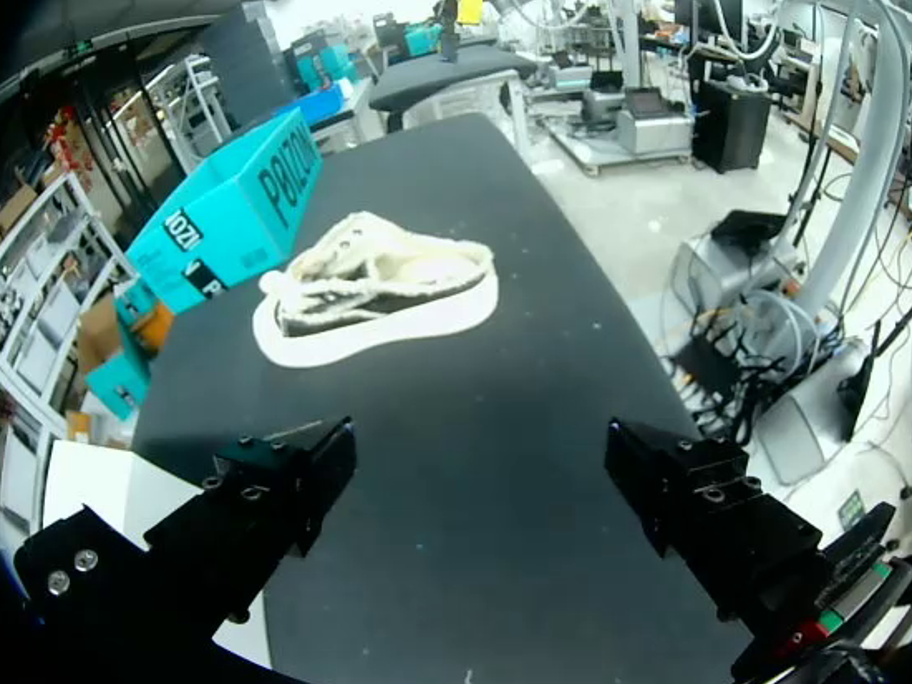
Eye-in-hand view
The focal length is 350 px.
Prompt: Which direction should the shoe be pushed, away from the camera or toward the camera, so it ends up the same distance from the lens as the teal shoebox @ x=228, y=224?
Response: Away from the camera

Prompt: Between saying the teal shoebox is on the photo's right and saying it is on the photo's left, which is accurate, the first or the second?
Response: The second

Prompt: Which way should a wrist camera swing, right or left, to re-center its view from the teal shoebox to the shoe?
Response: Right

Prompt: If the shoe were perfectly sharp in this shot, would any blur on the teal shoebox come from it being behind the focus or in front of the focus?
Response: Behind the focus

